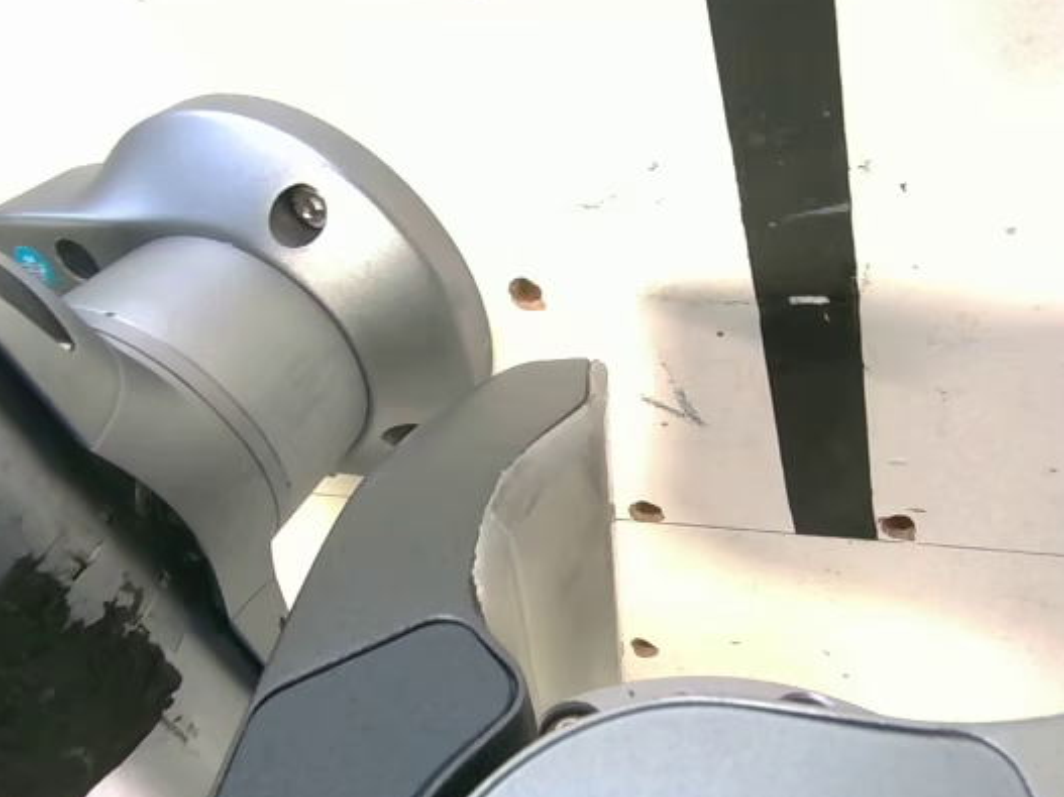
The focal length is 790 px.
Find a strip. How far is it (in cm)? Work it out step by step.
Location: (798, 241)
Edges: (747, 251), (853, 242)
Size in pixels = √((853 - 747)² + (251 - 242)²) = 106 px
Actual size ≈ 2.0 cm
Distance = focal length · actual size / size in pixels = 790 · 2.0 / 106 = 14.9 cm
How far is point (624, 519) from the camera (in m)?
0.22
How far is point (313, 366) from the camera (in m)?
0.17
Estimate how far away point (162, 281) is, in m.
0.16
